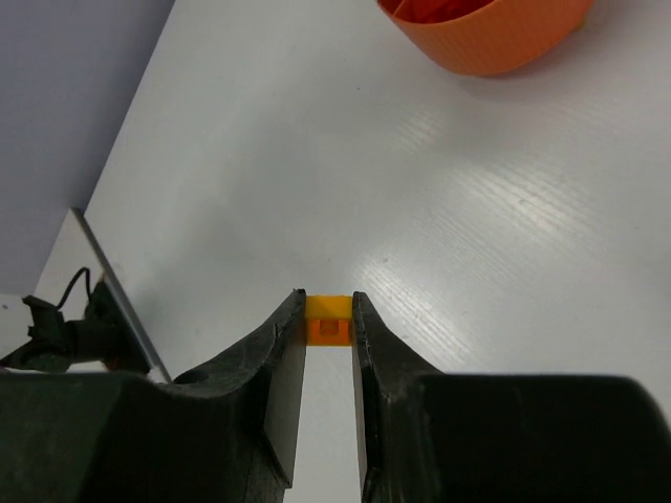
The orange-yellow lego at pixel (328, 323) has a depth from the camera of 111 mm.
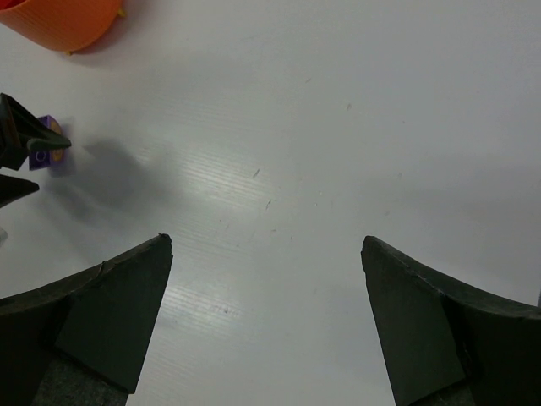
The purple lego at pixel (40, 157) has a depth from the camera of 384 mm.
